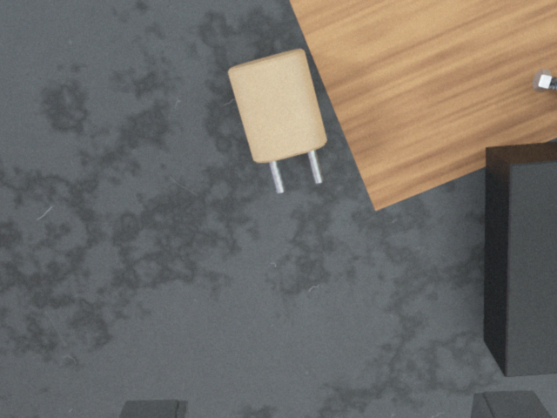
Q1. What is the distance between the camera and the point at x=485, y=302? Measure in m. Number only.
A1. 0.334

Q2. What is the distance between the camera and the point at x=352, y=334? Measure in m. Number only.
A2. 0.345

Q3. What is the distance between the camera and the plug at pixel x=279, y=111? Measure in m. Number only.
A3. 0.284

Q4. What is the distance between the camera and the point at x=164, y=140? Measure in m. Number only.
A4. 0.314

